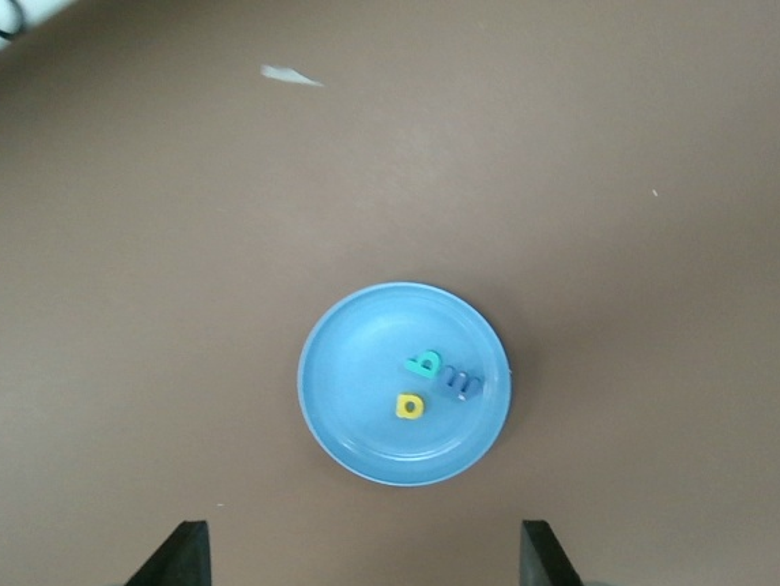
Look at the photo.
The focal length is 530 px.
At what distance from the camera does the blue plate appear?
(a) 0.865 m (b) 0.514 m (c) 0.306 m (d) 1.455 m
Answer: b
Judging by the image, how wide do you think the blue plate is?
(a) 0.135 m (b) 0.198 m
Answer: b
